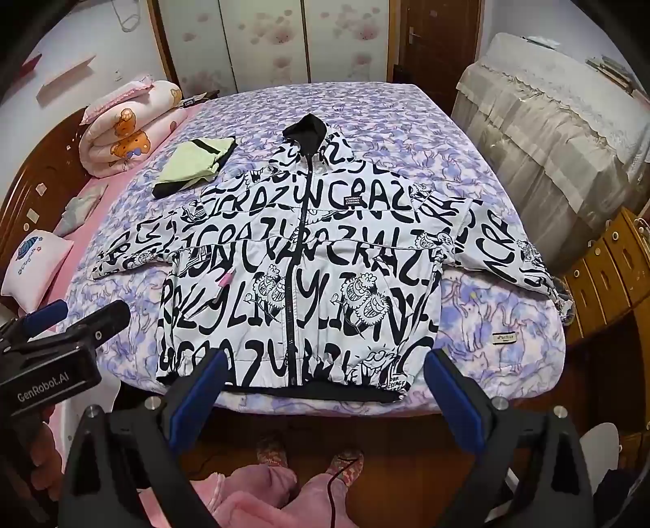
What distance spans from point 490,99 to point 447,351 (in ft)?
5.295

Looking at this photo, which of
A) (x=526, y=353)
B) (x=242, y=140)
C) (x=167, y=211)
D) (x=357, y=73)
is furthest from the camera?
(x=357, y=73)

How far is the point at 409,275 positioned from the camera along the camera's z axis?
0.471 meters

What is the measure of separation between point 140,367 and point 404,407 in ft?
1.773

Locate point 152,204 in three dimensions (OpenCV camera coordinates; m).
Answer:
(-0.591, -0.252, 0.669)

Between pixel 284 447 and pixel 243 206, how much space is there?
32.02 inches

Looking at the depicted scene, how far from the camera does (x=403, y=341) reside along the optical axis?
1.303 ft

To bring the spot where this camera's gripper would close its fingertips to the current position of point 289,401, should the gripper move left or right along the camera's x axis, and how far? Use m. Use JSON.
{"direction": "left", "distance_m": 0.063}

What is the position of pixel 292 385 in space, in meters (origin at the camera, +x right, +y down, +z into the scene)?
(-0.056, 0.176, 0.380)

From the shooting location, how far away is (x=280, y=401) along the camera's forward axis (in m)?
0.383

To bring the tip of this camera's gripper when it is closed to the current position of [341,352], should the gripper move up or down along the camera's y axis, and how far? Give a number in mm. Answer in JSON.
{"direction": "down", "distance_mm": 86}

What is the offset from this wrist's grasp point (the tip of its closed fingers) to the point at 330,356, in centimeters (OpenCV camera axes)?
(0.7, 8.9, 26.1)

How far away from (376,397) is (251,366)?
0.712 ft

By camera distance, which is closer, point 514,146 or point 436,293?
point 436,293

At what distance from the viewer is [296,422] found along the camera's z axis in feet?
2.675

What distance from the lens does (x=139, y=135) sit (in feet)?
2.806

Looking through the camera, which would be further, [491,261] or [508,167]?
[508,167]

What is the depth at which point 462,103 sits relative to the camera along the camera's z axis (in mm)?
1389

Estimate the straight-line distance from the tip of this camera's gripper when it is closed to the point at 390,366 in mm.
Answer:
299

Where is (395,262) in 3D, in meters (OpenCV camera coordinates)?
(0.140, -0.032, 0.484)

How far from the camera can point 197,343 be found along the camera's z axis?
0.416 meters

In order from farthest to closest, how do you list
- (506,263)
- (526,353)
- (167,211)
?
(167,211), (506,263), (526,353)

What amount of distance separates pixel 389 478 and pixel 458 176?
1.063m

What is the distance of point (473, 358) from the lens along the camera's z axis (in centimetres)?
38.6

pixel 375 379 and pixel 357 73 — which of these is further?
pixel 357 73

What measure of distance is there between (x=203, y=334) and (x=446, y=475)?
1.009m

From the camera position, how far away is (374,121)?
33.59 inches
